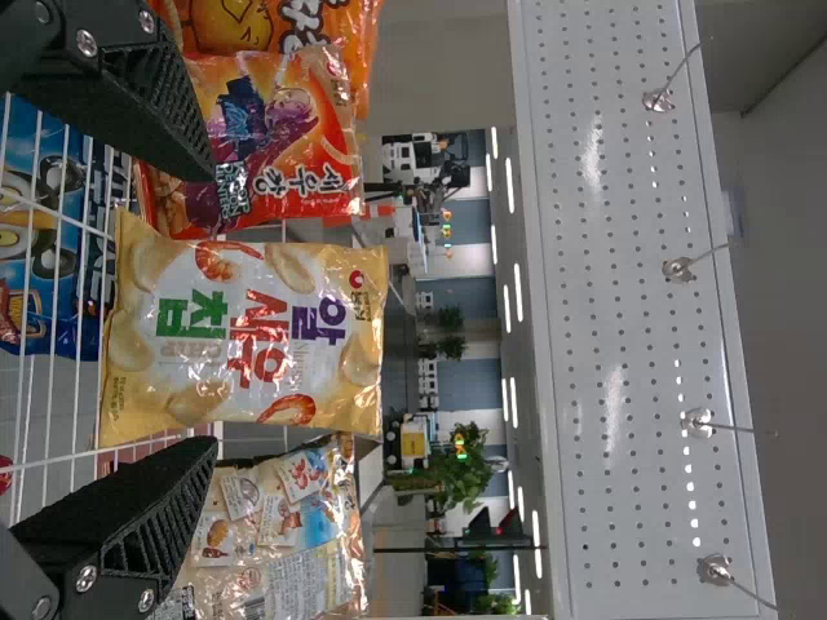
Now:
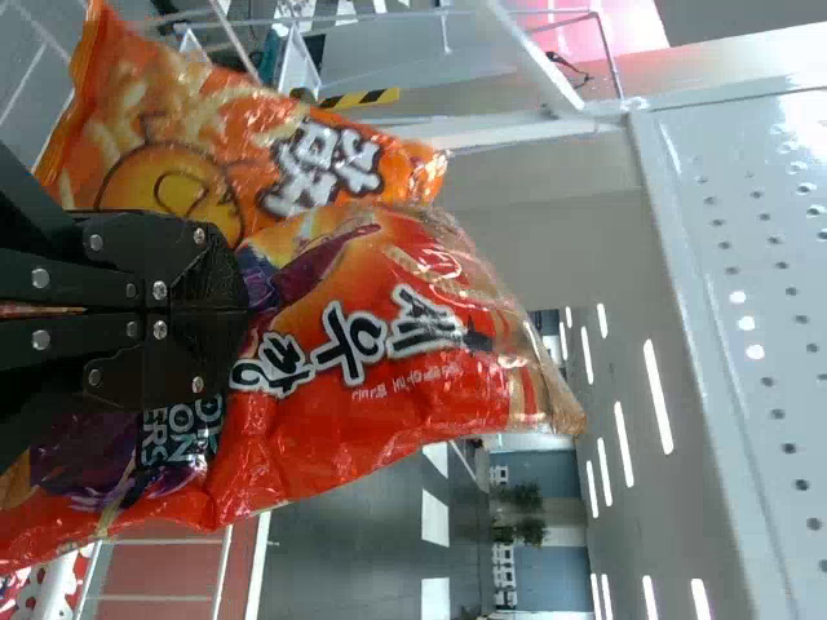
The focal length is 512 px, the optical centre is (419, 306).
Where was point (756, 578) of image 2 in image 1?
[527, 200]
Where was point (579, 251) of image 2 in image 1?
[499, 75]
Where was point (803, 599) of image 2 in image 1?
[542, 206]
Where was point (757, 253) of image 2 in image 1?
[554, 57]
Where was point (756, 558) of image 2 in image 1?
[528, 193]
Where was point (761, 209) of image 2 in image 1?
[561, 32]
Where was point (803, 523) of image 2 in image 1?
[548, 178]
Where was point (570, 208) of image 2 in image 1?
[492, 32]
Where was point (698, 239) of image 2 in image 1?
[527, 48]
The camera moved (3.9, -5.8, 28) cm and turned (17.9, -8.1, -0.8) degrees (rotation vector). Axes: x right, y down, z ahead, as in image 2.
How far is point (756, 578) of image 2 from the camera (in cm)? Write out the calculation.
Match in image 1: (527, 200)
Lens distortion: small
With the camera's turn undone = (527, 200) rotated by (-17.9, 8.1, 0.8) degrees = (604, 363)
Shift in y = 363 - 578 = -215 px
Pixels from centre = 363 - 306 = 57 px
Depth = (focal length · move down - pixels from centre · move ahead) / shift = (512 · (-5.8) - 57 · 28) / (-215) = (-2969.6 - 1596) / (-215) = -4565.6 / (-215) = 21.2 cm
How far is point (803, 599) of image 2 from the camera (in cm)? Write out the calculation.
Match in image 1: (542, 206)
Lens distortion: small
With the camera's turn undone = (542, 206) rotated by (-17.9, 8.1, 0.8) degrees = (621, 369)
Shift in y = 369 - 599 = -230 px
Pixels from centre = 369 - 306 = 63 px
Depth = (focal length · move down - pixels from centre · move ahead) / shift = (512 · (-5.8) - 63 · 28) / (-230) = (-2969.6 - 1764) / (-230) = -4733.6 / (-230) = 20.6 cm
